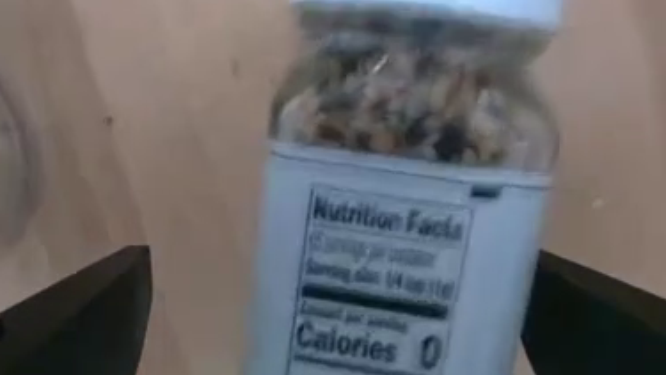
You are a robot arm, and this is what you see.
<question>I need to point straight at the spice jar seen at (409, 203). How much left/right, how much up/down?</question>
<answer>right 7 mm, then up 26 mm</answer>
